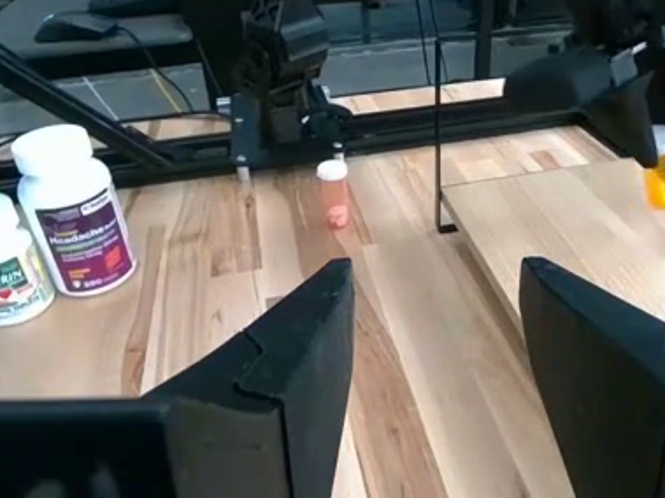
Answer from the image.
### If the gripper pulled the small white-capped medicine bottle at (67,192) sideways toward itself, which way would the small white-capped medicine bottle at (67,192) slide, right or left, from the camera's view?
right

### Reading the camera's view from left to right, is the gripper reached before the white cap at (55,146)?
no

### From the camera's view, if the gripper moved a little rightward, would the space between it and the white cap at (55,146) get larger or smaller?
larger

